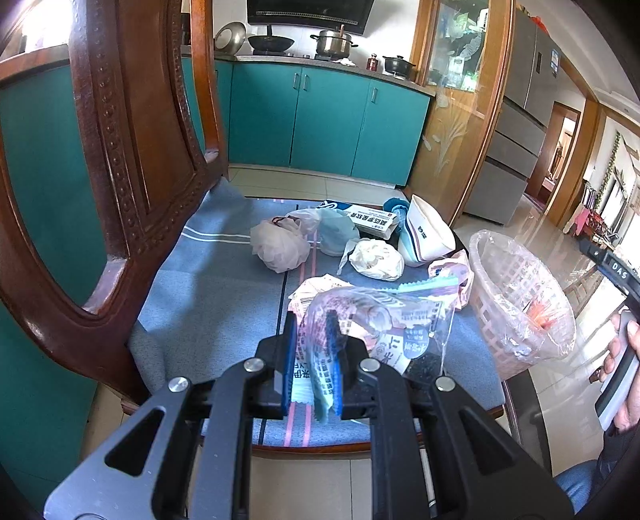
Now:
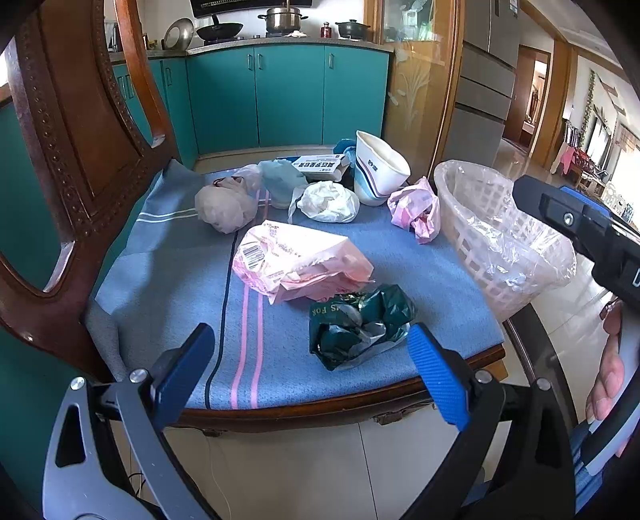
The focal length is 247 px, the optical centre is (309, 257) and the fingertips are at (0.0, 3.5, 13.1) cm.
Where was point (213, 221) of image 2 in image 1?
[270, 260]
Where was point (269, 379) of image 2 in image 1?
[321, 423]
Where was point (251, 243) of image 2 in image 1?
[309, 293]
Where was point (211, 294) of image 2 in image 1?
[261, 333]
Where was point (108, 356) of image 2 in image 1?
[155, 385]
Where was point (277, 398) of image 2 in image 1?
[327, 440]
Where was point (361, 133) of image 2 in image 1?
[416, 198]
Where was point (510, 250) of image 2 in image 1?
[524, 327]
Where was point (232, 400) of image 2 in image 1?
[286, 439]
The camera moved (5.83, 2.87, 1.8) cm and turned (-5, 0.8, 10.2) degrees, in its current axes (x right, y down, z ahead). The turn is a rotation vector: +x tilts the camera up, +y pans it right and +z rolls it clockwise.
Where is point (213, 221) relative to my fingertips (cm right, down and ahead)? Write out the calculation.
In image 1: (270, 260)
Lens distortion: too large to triangulate
Depth by eye ≈ 26.3 cm
Right of the camera ≈ -10.9 cm
Down from the camera ≈ -4.2 cm
Offset = (right, down, depth) - fingertips = (-10.9, -4.2, 26.3) - (0.0, 3.5, 13.1) = (-10.9, -7.7, 13.2) cm
Would closing now pinch that exact spot? no
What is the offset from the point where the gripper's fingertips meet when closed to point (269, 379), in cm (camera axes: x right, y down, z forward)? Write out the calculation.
In image 1: (321, 423)
Lens distortion: too large to triangulate
Depth by eye ≈ 16.2 cm
Right of the camera ≈ -3.0 cm
Down from the camera ≈ 8.9 cm
Offset = (right, down, depth) - fingertips = (-3.0, 8.9, 16.2) - (0.0, 3.5, 13.1) = (-3.0, 5.4, 3.1) cm
Would closing now pinch that exact spot? no
